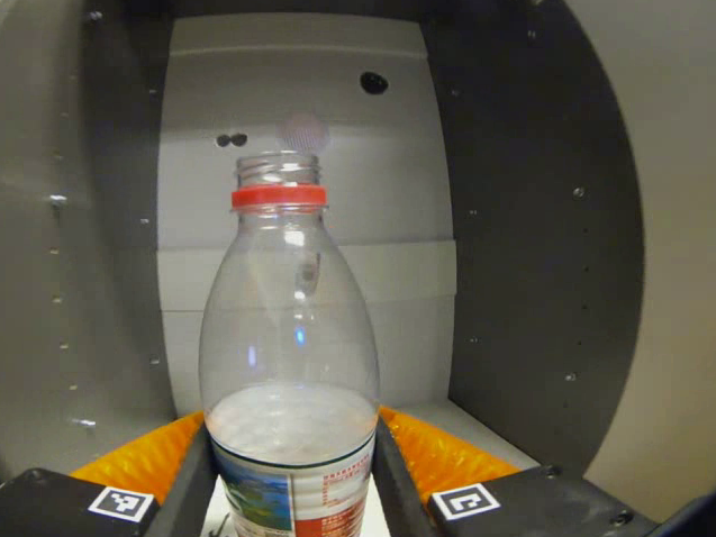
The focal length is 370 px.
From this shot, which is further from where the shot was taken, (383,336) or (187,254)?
(383,336)

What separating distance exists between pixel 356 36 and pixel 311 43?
0.065 metres

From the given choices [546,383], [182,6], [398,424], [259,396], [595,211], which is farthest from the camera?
[182,6]

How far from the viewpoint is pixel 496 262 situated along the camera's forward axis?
33.9 centimetres

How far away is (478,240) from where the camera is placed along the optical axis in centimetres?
36.9

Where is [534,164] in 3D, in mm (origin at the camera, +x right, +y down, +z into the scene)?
(153, -94, 268)

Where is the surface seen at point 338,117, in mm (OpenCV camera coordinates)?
(-16, -195, 377)

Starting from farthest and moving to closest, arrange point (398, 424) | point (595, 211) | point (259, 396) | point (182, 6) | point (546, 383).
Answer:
point (182, 6) > point (546, 383) > point (595, 211) > point (398, 424) > point (259, 396)

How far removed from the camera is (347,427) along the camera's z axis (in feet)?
0.336

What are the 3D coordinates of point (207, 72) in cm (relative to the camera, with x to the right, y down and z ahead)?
(-16.6, -26.0, 33.2)

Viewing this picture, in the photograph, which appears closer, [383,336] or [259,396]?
[259,396]

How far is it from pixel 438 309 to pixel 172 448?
0.353 meters

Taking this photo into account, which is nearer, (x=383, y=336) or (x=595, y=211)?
(x=595, y=211)

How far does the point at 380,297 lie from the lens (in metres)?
0.391

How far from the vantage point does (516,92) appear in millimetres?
265

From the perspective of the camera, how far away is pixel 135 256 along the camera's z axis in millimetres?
278

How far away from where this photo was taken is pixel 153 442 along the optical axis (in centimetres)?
9.9

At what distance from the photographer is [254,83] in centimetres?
34.7

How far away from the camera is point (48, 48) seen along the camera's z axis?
108mm

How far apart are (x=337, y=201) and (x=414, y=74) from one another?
227 mm

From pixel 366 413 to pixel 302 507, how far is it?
4.6cm

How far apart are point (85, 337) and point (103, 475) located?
0.513 feet

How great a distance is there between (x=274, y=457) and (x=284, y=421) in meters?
0.015
